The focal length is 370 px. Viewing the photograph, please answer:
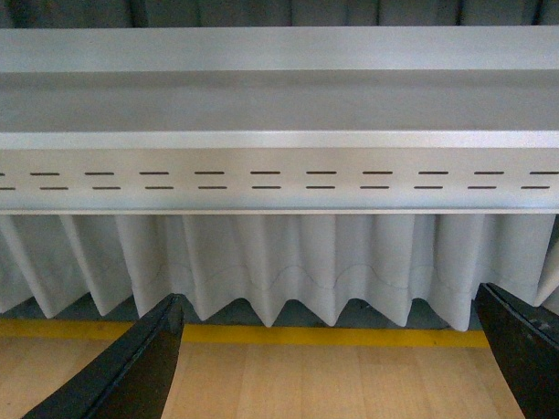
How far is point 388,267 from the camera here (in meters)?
0.723

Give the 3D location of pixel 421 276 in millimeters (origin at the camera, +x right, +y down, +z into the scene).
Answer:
(302, 142, 766)

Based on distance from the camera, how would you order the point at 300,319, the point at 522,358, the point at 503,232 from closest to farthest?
the point at 522,358 → the point at 503,232 → the point at 300,319

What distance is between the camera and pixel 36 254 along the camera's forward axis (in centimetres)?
75.3

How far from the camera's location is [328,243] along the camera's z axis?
0.682 m

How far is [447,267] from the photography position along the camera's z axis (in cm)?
72.3

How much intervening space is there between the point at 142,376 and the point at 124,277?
2.541 feet

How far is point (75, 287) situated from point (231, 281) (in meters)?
0.321

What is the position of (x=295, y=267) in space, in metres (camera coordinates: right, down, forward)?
(0.034, 0.122, 0.769)

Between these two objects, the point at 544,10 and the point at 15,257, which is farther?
the point at 15,257

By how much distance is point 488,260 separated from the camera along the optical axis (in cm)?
71.4

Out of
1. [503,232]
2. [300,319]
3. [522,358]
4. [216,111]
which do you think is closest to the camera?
[522,358]

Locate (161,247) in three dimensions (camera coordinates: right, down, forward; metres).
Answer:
(-0.252, 0.082, 0.777)

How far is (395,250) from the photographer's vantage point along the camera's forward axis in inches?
27.35

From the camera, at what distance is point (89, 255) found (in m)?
0.762

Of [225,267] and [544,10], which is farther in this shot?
[225,267]

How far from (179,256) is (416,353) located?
1.800 feet

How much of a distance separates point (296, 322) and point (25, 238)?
594 millimetres

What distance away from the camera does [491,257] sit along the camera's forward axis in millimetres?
708

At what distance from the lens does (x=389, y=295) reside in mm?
725

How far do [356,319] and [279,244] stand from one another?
278 millimetres

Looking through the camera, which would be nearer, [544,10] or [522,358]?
[522,358]

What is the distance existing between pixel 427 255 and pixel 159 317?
0.769 m
